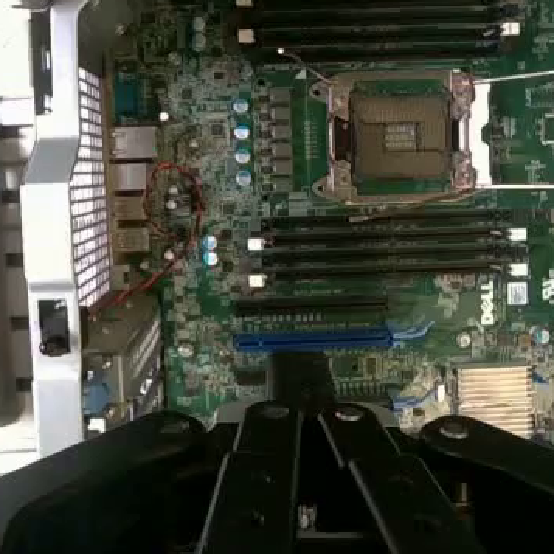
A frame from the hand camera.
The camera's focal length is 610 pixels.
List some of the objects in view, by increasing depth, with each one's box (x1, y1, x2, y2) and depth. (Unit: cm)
black RAM slot: [241, 6, 504, 31]; 35.5 cm
black RAM slot: [256, 23, 498, 53]; 35.5 cm
black RAM slot: [262, 43, 501, 65]; 35.5 cm
blue expansion slot: [233, 327, 394, 352]; 35.7 cm
black RAM slot: [262, 206, 514, 231]; 35.8 cm
black RAM slot: [261, 242, 520, 265]; 35.8 cm
black RAM slot: [264, 223, 503, 247]; 35.8 cm
black RAM slot: [268, 259, 503, 281]; 35.9 cm
black RAM slot: [233, 295, 388, 317]; 35.9 cm
silver heatsink: [458, 365, 535, 438]; 36.1 cm

